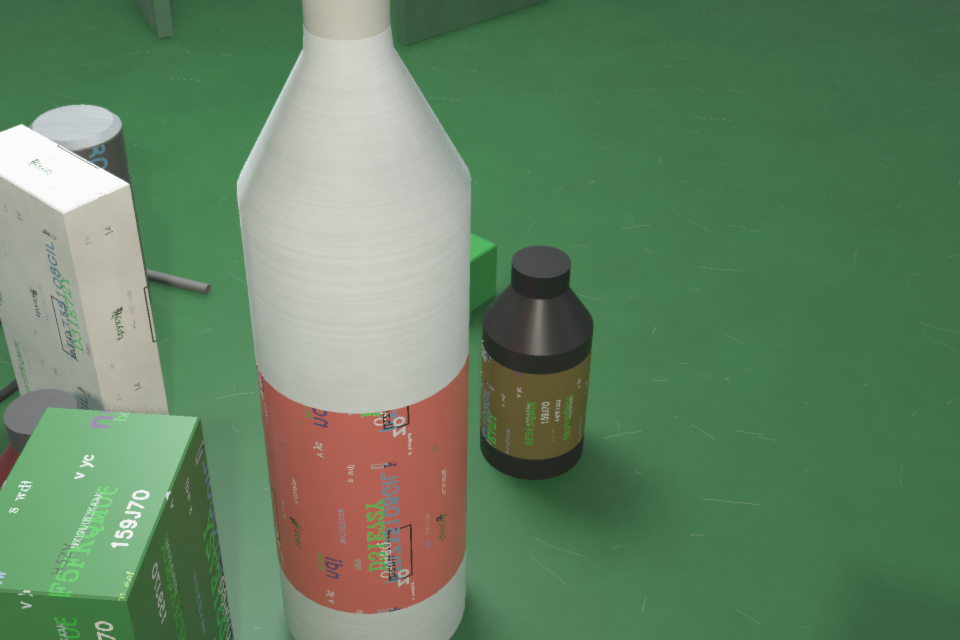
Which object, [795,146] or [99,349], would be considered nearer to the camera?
[99,349]

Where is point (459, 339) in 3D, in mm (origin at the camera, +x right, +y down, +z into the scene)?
(-8, 8, 490)

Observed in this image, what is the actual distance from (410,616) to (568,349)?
15.8 cm

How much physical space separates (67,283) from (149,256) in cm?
24.8

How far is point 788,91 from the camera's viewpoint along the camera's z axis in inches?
42.26

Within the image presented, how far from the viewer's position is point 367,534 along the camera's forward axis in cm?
51.7

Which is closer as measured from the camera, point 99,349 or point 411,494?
point 411,494

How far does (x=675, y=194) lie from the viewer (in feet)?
3.041

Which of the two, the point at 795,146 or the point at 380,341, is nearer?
the point at 380,341

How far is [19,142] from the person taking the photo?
62.5 cm

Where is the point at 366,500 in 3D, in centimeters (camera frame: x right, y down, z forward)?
(-4.6, 7.3, 50.6)

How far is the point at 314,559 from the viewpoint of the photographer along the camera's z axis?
0.534 m

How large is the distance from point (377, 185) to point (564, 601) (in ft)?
0.867

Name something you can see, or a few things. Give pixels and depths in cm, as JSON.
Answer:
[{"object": "bottle", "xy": [535, 369], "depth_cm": 63.0}]

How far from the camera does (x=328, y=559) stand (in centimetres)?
53.0

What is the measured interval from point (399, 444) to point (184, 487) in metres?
0.086

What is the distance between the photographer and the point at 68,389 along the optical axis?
0.660 m

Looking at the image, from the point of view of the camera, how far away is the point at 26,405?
0.530 meters
